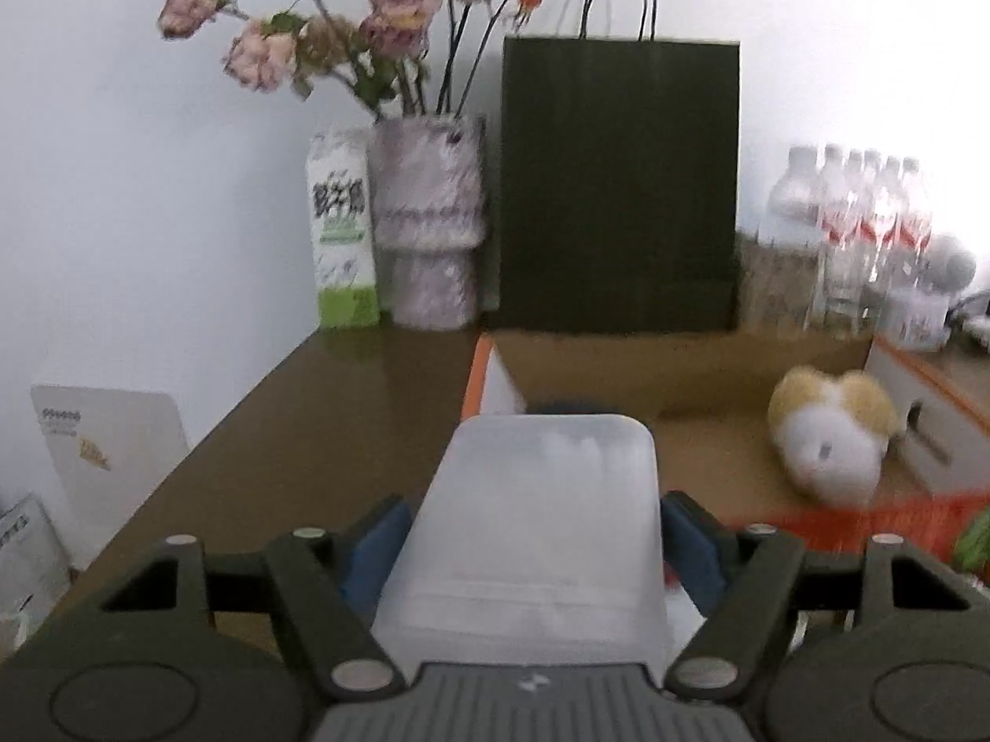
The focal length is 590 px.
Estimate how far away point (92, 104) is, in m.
0.673
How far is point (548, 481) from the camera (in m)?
0.139
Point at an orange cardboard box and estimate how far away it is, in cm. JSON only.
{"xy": [966, 453], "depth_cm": 31.3}
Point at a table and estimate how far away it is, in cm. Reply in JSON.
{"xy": [289, 429], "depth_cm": 45.4}
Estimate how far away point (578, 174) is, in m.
0.597
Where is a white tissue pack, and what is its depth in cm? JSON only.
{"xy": [536, 525], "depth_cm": 12.6}
